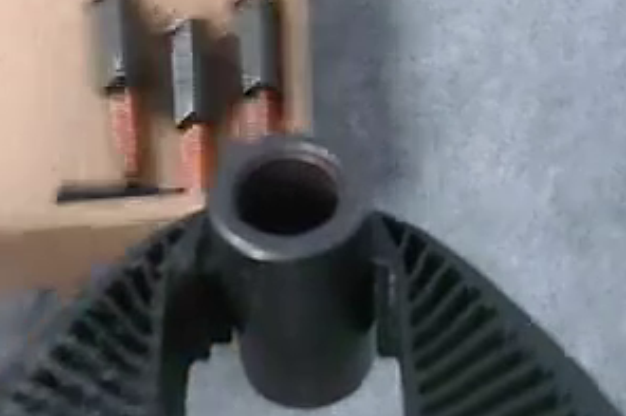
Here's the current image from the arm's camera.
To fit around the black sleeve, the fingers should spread 2 cm.
